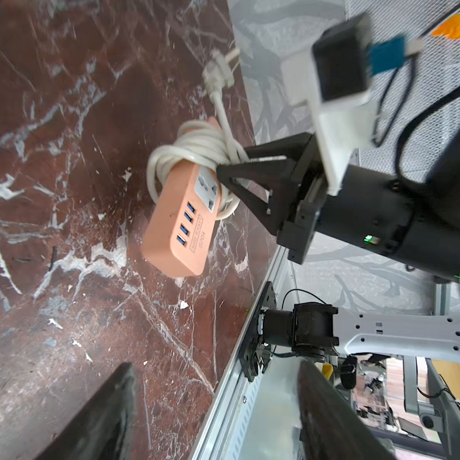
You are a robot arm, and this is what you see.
Give me a length estimate for the plug. Answer in m.

0.097 m

will need to grip the plug, how wide is it
Answer in m.

0.056 m

